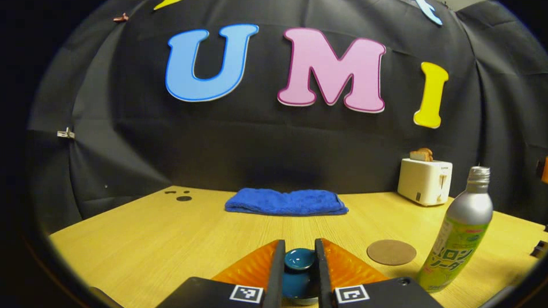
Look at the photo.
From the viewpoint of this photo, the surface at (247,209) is 49.9 cm away.
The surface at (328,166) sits 63.8 cm from the camera.
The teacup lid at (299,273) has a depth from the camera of 9.7 cm.
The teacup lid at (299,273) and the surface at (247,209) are 42.1 cm apart.
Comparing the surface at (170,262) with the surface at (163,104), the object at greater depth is the surface at (163,104).
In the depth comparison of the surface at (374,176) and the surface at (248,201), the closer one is the surface at (248,201).
